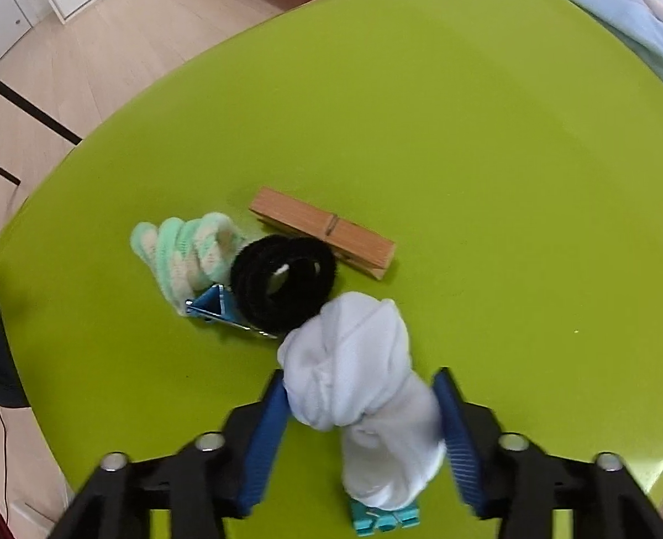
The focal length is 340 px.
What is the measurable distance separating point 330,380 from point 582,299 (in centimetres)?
12.8

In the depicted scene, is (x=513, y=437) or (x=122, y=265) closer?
(x=513, y=437)

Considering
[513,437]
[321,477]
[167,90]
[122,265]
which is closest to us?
[513,437]

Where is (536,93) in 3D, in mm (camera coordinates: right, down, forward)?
(128, -117, 169)

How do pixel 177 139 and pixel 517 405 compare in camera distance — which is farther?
pixel 177 139

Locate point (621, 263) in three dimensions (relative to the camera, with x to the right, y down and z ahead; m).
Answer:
(0.157, -0.007, 0.136)

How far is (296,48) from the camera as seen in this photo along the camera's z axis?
18.1cm

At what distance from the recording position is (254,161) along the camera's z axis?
0.155 m

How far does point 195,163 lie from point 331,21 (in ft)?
0.456

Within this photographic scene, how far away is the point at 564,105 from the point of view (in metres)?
0.166

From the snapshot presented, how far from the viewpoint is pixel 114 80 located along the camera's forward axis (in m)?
0.747

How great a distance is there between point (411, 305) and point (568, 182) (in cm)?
11.7

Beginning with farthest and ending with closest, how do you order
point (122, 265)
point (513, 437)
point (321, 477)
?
point (122, 265) → point (321, 477) → point (513, 437)

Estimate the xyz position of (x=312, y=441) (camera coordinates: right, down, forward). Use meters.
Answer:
(-0.008, 0.066, 0.120)

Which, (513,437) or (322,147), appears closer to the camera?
(513,437)

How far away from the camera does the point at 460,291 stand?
0.442ft

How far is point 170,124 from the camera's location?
0.167 m

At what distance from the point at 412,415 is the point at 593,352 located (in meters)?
0.106

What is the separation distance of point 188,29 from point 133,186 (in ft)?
3.283

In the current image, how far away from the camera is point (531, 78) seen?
0.173 metres

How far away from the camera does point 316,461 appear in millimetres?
117

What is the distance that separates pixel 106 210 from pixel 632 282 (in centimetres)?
29.0

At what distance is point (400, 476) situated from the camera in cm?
8.8
